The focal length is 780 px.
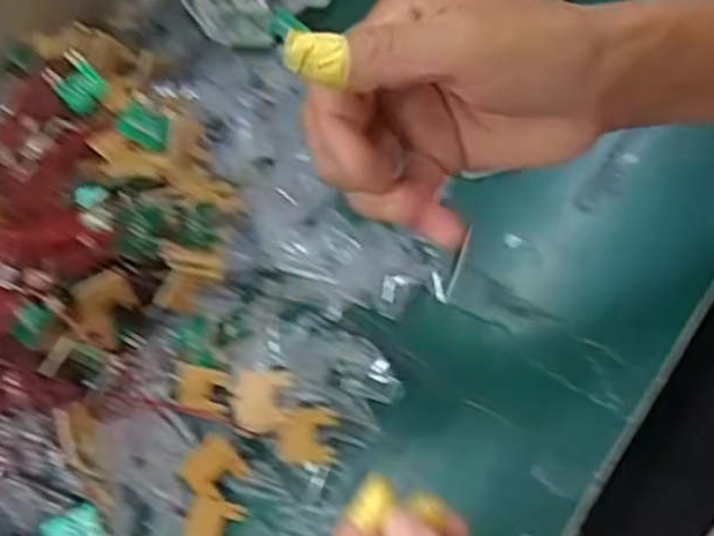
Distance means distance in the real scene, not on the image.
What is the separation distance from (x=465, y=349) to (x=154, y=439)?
165 millimetres

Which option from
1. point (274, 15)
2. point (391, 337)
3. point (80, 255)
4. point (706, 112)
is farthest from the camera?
point (274, 15)

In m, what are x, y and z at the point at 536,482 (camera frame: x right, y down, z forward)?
(0.088, 0.105, 0.386)

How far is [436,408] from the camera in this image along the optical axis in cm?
40.6

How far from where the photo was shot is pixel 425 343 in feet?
1.382

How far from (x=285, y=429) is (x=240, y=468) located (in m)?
0.031

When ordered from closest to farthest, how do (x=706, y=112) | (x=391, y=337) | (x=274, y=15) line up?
(x=706, y=112)
(x=391, y=337)
(x=274, y=15)

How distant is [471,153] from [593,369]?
171 mm

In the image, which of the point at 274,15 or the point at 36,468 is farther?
the point at 274,15

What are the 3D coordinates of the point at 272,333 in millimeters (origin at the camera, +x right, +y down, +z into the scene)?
(-44, 34, 411)

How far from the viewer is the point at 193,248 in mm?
394

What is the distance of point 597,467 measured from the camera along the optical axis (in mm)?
385

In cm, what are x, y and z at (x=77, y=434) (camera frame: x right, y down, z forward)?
(-13.2, 7.9, 37.6)

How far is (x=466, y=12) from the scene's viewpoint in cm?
24.6

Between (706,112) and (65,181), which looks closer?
(706,112)

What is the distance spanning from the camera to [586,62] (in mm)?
252

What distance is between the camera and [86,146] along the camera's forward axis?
0.402 m

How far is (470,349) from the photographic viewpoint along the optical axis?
42.0 cm

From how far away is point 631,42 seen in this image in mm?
257

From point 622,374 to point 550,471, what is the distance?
2.54 inches

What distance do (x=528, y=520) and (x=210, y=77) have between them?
32.6cm

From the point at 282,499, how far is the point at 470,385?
112 mm
